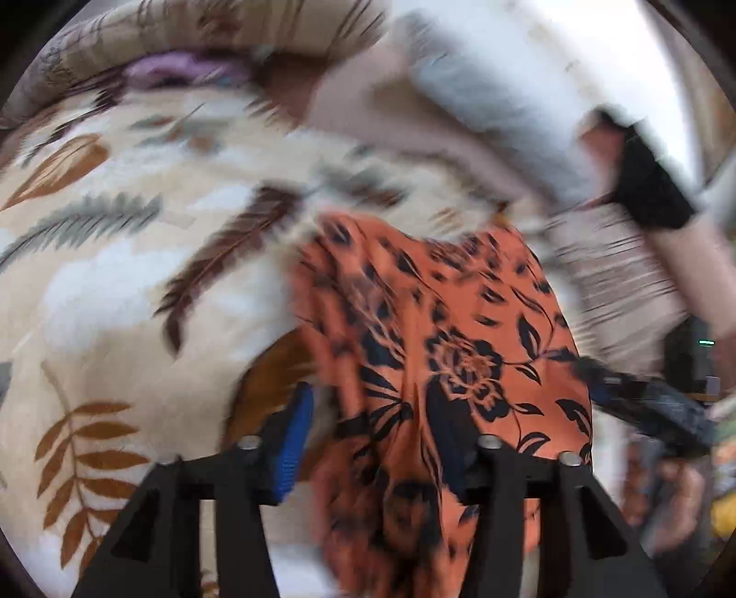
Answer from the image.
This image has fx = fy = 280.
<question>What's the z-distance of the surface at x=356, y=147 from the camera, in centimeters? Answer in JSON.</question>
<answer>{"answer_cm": 43.7}</answer>
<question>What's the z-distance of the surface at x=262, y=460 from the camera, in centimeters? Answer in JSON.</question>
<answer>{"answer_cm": 7.1}</answer>
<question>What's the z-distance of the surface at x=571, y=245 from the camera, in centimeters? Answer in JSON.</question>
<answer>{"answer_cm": 58.3}</answer>
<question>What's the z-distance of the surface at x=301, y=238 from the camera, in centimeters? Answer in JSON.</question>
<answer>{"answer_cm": 27.0}</answer>
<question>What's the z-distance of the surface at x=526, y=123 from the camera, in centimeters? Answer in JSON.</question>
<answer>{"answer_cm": 39.6}</answer>
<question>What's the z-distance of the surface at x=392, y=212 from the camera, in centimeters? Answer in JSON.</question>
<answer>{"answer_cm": 37.6}</answer>
